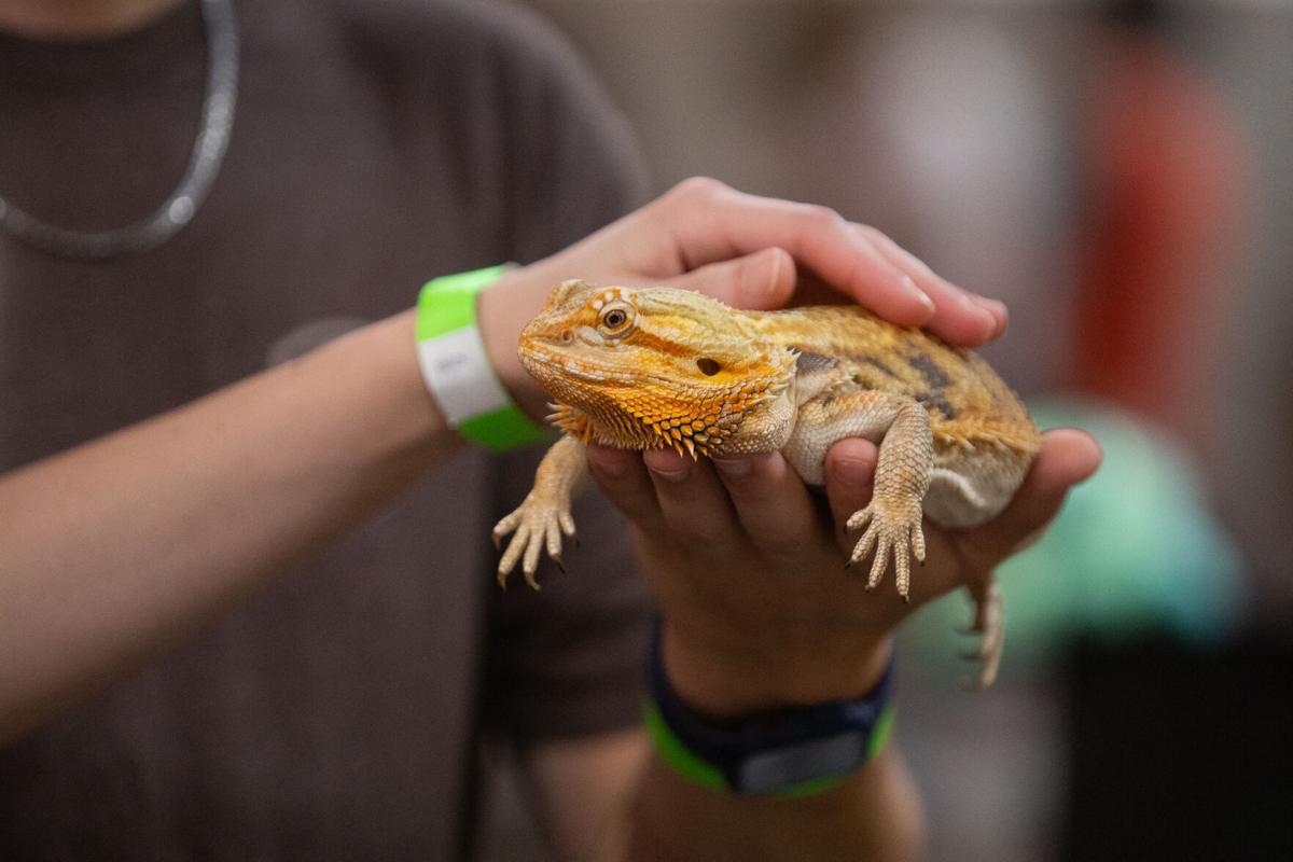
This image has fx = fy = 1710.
Measure the width of the bearded dragon from the image.
[a] 74 mm
[b] 125 mm
[c] 209 mm
[d] 44 mm
a
will need to grip the green and blue wristband at (769, 739), how wide is it
Measure in millimeters.
27 mm
